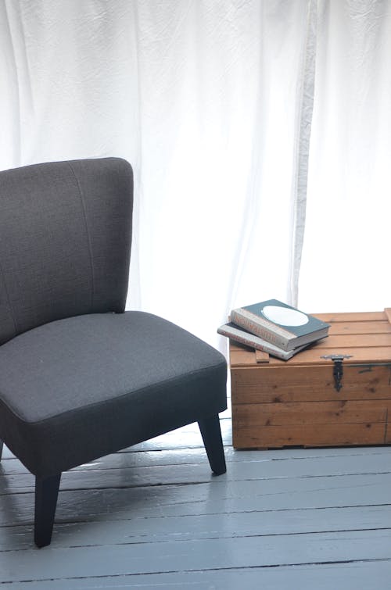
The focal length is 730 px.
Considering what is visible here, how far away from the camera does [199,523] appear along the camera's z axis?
1867mm

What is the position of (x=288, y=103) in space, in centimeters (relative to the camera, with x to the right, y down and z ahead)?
(31, -63, 238)

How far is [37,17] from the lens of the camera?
88.4 inches

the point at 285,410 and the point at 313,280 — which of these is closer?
the point at 285,410

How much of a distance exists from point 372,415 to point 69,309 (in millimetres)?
939

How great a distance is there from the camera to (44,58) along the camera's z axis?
2293 millimetres

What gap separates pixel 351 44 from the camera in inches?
91.4

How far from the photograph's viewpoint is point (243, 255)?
2.54 m

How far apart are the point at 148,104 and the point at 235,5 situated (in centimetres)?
41

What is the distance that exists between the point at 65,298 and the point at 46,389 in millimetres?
412

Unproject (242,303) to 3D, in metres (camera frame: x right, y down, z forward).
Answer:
(0.17, 0.03, 2.65)

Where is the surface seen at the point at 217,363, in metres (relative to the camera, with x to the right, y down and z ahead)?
(0.06, 0.18, 1.92)

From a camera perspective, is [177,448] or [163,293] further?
[163,293]

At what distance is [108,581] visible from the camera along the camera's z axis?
168 cm

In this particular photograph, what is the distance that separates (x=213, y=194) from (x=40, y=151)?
0.60 meters

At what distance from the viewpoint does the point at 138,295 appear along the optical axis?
8.51 feet

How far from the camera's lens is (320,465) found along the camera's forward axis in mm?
2096

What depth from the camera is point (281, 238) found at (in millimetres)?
2551

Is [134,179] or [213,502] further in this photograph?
[134,179]

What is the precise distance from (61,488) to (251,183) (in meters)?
1.16

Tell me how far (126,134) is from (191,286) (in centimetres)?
59
